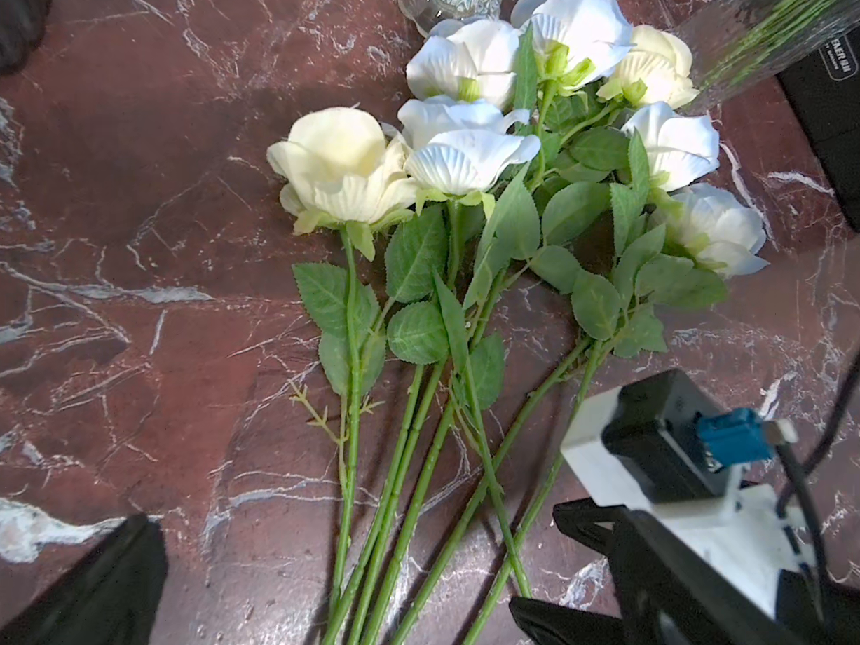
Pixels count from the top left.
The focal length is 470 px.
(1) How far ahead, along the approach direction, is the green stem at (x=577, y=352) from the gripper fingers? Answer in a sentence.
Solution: Along where the gripper points, the separation between its tips and the green stem at (x=577, y=352) is 0.213 m.
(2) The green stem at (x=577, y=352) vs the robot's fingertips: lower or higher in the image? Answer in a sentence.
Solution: The green stem at (x=577, y=352) is higher in the image.
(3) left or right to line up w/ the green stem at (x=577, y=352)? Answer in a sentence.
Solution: The lateral correction needed for the green stem at (x=577, y=352) is to the right.
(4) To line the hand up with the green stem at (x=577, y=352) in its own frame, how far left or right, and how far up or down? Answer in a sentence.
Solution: The alignment correction needed for the green stem at (x=577, y=352) in the gripper frame is 0.136 m to the right and 0.117 m down.
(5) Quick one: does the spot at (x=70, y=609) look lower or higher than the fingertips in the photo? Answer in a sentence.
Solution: The spot at (x=70, y=609) is lower in the photo.
